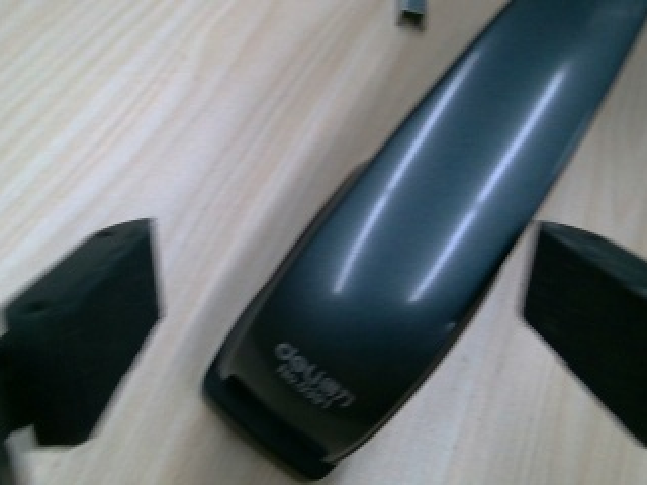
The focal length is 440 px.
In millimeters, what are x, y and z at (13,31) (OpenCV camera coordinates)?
(-129, -88, 178)

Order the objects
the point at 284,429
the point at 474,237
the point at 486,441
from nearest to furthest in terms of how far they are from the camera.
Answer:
the point at 474,237 < the point at 284,429 < the point at 486,441

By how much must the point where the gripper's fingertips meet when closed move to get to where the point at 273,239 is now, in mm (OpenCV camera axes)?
(-25, -9, 51)

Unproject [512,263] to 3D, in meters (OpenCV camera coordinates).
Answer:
(0.077, 0.009, 0.182)

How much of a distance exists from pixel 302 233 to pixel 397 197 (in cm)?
7.2

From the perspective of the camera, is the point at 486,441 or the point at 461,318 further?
the point at 486,441

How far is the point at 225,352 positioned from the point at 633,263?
4.13 inches

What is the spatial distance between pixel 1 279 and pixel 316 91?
142mm

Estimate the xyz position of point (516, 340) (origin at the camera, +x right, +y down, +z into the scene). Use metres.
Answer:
(0.073, 0.037, 0.168)

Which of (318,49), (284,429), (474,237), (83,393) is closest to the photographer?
(83,393)

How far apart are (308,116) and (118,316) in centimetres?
13.7

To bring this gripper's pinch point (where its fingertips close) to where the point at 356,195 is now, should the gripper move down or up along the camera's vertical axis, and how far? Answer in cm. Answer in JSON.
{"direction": "up", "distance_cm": 1.9}

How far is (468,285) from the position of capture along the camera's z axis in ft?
0.320

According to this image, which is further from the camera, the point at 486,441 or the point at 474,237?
the point at 486,441

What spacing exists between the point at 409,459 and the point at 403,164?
9.8 cm

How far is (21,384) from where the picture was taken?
6.2 cm

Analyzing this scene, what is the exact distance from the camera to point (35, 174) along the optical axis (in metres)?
0.155

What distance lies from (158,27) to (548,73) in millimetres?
166

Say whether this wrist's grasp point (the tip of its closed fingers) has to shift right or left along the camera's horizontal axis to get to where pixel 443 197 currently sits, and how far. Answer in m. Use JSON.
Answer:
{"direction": "right", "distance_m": 0.021}

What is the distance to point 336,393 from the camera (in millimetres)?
100

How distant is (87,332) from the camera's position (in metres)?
0.067

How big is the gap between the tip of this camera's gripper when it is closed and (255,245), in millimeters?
58

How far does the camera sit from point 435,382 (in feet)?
0.509

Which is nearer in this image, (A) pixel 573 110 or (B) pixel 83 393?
(B) pixel 83 393

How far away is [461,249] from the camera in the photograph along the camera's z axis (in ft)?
0.321

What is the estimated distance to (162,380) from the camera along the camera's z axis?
137mm

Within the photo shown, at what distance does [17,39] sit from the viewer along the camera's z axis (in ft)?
0.580
